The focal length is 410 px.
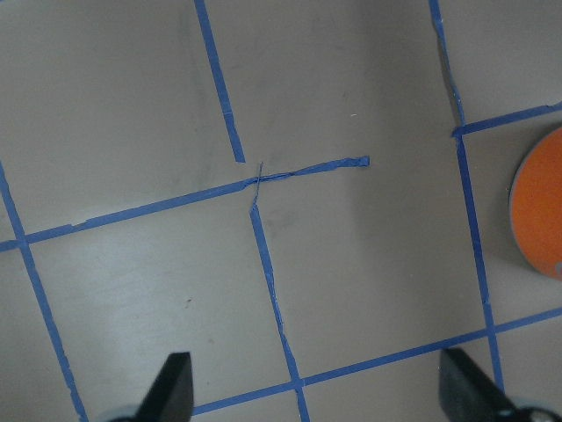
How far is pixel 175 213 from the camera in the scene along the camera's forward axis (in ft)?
1.434

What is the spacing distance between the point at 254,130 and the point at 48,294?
284mm

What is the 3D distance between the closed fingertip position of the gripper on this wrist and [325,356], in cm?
33.3

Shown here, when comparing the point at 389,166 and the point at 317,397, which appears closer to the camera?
the point at 389,166

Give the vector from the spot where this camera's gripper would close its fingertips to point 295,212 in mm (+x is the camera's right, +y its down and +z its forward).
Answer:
(2, -58, 286)

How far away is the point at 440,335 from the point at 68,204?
0.441 m

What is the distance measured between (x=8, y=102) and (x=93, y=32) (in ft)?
0.367

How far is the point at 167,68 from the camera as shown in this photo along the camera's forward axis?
416 millimetres

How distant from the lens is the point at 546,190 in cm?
42.6

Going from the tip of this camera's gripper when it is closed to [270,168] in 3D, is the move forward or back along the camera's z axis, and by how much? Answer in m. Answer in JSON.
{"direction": "forward", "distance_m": 0.277}

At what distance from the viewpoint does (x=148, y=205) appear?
0.434 m

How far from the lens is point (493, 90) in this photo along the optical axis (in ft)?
1.452

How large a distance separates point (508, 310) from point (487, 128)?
0.706ft

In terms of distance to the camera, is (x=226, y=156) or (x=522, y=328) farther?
(x=522, y=328)

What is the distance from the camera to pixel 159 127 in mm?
423

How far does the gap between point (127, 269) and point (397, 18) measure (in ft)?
1.282

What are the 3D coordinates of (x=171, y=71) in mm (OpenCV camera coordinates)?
(-113, -144, 416)

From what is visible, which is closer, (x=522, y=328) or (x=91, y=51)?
(x=91, y=51)

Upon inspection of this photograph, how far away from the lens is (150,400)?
113 millimetres

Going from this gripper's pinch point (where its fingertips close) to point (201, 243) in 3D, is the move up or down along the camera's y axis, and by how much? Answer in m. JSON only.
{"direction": "up", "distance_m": 0.024}

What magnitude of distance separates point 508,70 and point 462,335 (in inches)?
11.95

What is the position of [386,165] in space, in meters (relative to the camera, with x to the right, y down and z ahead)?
(0.114, -0.051, 0.446)

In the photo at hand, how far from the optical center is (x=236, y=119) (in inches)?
16.84

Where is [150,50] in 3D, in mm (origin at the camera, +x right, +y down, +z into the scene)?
(-133, -164, 412)

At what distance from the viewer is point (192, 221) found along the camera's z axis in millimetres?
440
